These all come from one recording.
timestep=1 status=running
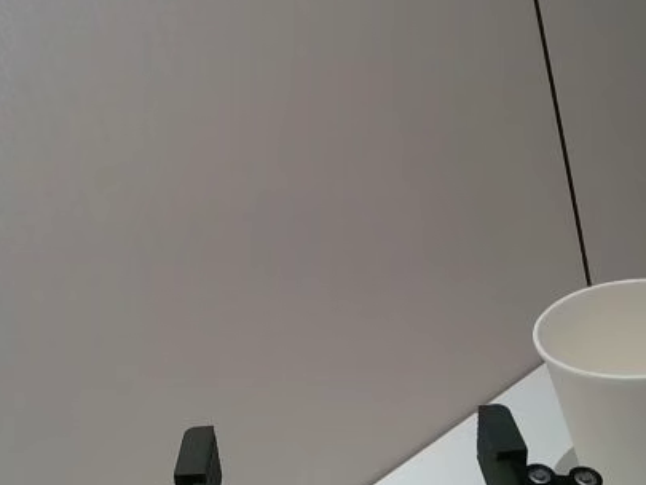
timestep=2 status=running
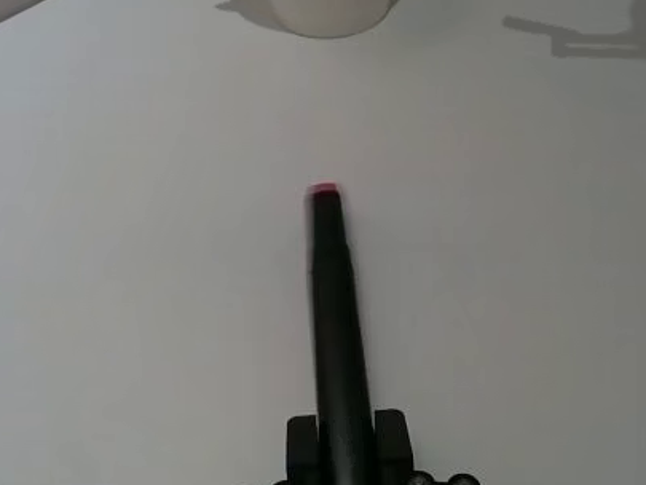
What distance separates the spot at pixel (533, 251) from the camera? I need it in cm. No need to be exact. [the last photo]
The distance from the camera to the spot at pixel (533, 251) comes out to 23 centimeters.
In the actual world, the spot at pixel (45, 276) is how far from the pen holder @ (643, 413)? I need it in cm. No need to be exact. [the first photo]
The distance separating the spot at pixel (45, 276) and the pen holder @ (643, 413) is roughly 27 centimeters.
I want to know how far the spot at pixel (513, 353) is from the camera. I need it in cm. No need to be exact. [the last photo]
The camera is separated from the spot at pixel (513, 353) by 20 centimeters.
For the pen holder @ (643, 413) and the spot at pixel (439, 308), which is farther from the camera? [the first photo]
Between the pen holder @ (643, 413) and the spot at pixel (439, 308), the one lying at greater depth is the spot at pixel (439, 308).
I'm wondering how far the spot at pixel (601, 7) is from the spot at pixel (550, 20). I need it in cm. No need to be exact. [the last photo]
The segment joining the spot at pixel (550, 20) and the spot at pixel (601, 7) has a length of 3 centimeters.
